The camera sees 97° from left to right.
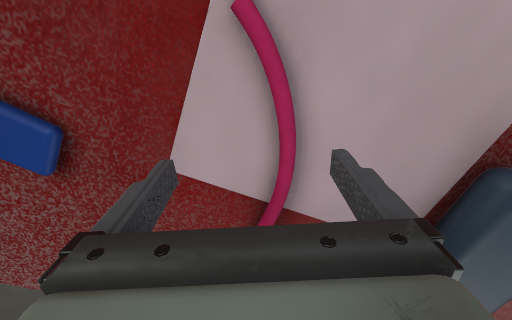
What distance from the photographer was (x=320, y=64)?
0.642 ft

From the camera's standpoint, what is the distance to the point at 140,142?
23.1 centimetres

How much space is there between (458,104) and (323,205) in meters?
0.160

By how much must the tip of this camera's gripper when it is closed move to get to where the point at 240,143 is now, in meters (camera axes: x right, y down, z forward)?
(-0.013, -0.021, 0.065)

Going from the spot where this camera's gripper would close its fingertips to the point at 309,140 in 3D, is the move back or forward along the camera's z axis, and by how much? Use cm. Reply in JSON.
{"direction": "forward", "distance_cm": 6.3}

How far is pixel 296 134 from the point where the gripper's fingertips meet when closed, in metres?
0.080

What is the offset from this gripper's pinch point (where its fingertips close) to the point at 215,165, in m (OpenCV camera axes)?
(-0.040, 0.001, 0.076)

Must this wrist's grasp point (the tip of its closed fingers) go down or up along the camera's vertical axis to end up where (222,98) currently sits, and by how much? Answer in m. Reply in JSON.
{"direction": "up", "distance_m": 0.061}

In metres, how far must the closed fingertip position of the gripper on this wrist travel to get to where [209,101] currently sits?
0.085

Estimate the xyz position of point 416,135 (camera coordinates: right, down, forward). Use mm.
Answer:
(159, -24, 225)

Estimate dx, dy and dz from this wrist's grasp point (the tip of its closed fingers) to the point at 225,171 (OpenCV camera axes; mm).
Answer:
(-30, 8, 79)

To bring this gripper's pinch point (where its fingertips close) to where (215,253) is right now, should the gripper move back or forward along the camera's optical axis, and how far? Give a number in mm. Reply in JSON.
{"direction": "back", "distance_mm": 97}

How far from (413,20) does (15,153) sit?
373 millimetres

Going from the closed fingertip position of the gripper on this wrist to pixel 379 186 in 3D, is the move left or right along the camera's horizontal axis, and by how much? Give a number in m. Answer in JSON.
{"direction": "right", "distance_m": 0.064}

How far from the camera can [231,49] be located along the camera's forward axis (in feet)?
0.624

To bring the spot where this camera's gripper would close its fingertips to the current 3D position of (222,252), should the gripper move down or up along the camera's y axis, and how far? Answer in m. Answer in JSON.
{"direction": "down", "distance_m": 0.023}

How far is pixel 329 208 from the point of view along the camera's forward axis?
0.871 feet

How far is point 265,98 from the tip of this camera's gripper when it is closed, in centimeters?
7.6

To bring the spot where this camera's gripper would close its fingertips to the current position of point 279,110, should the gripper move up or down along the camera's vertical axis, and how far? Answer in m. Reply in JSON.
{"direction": "up", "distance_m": 0.048}

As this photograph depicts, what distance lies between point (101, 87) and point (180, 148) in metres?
0.087
